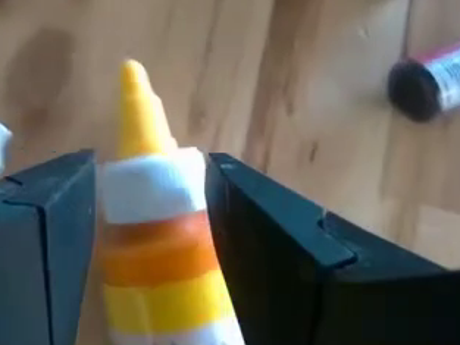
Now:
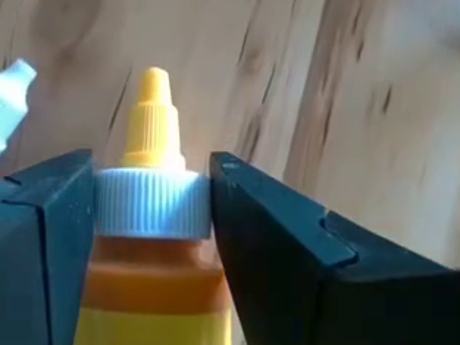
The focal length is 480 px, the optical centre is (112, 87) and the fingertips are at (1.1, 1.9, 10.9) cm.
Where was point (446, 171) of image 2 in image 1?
[364, 209]
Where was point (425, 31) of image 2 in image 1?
[340, 93]
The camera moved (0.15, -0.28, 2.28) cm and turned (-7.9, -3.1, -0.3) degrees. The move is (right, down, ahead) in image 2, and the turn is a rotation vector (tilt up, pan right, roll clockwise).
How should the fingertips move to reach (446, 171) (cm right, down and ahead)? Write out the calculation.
Match in image 1: (364, 209)
Lens distortion: small
With the camera's turn undone = (364, 209) rotated by (7.9, 3.1, 0.3) degrees = (391, 144)
Parallax in x = 391 - 446 = -55 px
Pixels from centre = 391 - 112 = 279 px
Depth = (focal length * move right - pixels from centre * move ahead) / parallax = (480 * 0.15 - 279 * 2.28) / (-55) = (72 - 636.12) / (-55) = -564.12 / (-55) = 10.3 cm
Right of the camera = (x - centre x) * depth / focal length = (446 - 112) * 10.3 / 480 = 7.2 cm
Down from the camera = (y - centre y) * depth / focal length = (171 - 87) * 10.3 / 480 = 1.8 cm
Offset = (right, down, depth) - fingertips = (7.2, 1.8, 10.3) - (1.1, 1.9, 10.9) = (6.1, -0.1, -0.6) cm
Between the fingers? no
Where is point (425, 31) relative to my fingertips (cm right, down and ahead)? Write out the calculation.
Match in image 1: (340, 93)
Lens distortion: small
With the camera's turn undone = (340, 93) rotated by (7.9, 3.1, 0.3) degrees = (375, 27)
Parallax in x = 375 - 425 = -50 px
Pixels from centre = 375 - 112 = 263 px
Depth = (focal length * move right - pixels from centre * move ahead) / parallax = (480 * 0.15 - 263 * 2.28) / (-50) = (72 - 599.64) / (-50) = -527.64 / (-50) = 10.6 cm
Right of the camera = (x - centre x) * depth / focal length = (425 - 112) * 10.6 / 480 = 6.9 cm
Down from the camera = (y - centre y) * depth / focal length = (31 - 87) * 10.6 / 480 = -1.2 cm
Offset = (right, down, depth) - fingertips = (6.9, -1.2, 10.6) - (1.1, 1.9, 10.9) = (5.8, -3.1, -0.3) cm
Between the fingers? no
